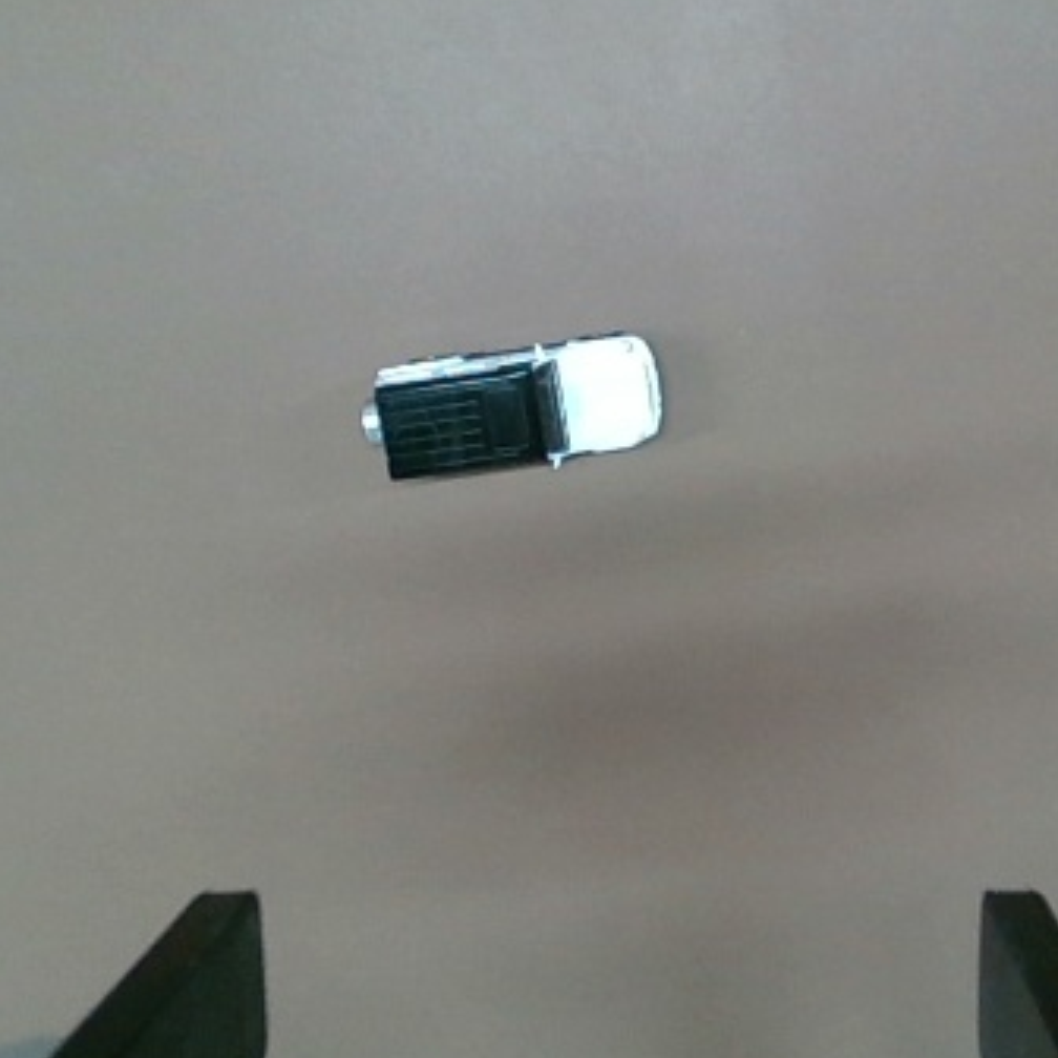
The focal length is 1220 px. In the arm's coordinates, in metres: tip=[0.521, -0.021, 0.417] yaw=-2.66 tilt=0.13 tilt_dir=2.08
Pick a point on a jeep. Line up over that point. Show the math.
Jeep: at (514, 410)
Where the gripper would land: (676, 394)
Gap right in the picture: about -0.071 m
Gap up in the picture: about 0.001 m
Picture right, in the arm's axes = (cos(yaw), sin(yaw)) = (cos(-2.66), sin(-2.66)) = (-0.886, -0.463)
Picture up, in the arm's axes = (-sin(yaw), cos(yaw)) = (0.463, -0.886)
Move = gap right * picture right + gap up * picture up = -0.071 * (-0.886, -0.463) + 0.001 * (0.463, -0.886) = (0.063, 0.032) m
Target = tip + move = (0.521, -0.021) + (0.063, 0.032) = (0.584, 0.011) m
Length of the move = sqrt(0.063^2 + 0.032^2) = 0.071 m
Lined up before moving (within 0.02 m)? 0.071 >= 0.02, so no
